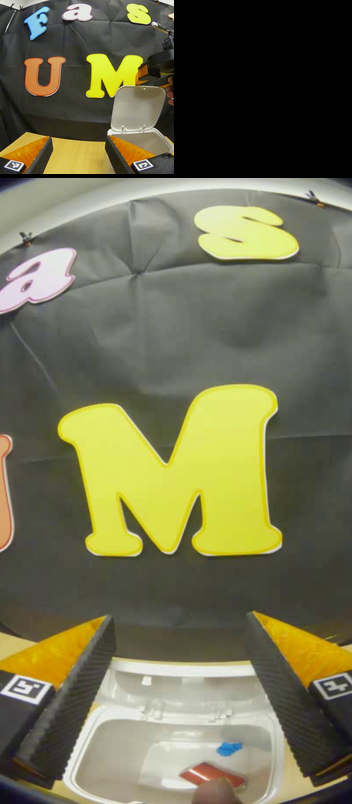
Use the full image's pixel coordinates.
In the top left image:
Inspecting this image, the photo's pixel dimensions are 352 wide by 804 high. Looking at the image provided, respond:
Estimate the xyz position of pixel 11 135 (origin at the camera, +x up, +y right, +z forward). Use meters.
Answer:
(-0.447, -0.621, 0.688)

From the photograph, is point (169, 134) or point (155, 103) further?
point (169, 134)

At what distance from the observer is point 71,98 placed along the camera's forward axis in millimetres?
643

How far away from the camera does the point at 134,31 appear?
59.0 centimetres

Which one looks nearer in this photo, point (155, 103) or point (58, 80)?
point (155, 103)

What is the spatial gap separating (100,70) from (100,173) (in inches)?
24.32

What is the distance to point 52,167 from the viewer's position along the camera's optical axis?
39.2 cm

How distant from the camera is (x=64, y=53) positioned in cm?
62.6

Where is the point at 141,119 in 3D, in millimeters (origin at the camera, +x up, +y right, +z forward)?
(-131, 197, 355)

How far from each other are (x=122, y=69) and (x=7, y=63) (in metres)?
0.77

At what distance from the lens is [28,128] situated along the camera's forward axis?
68.9 cm

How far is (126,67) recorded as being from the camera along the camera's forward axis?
612mm

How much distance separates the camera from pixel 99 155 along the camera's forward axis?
52.7 centimetres

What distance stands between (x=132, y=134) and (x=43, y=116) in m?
0.55

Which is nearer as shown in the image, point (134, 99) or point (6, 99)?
point (134, 99)

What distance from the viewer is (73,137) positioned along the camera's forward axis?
2.193 ft

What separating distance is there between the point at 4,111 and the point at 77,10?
3.211 feet
